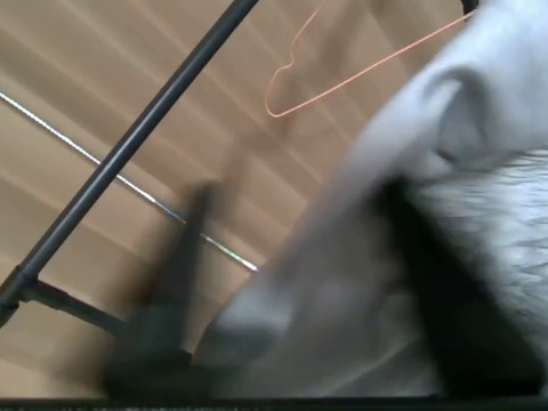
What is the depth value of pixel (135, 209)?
about 65.1 cm
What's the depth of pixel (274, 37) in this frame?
about 70.0 cm
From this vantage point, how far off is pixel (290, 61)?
about 73.0 cm
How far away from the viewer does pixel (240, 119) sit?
about 71.7 cm
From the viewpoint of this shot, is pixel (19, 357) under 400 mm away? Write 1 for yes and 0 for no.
0
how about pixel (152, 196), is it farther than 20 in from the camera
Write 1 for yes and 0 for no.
1
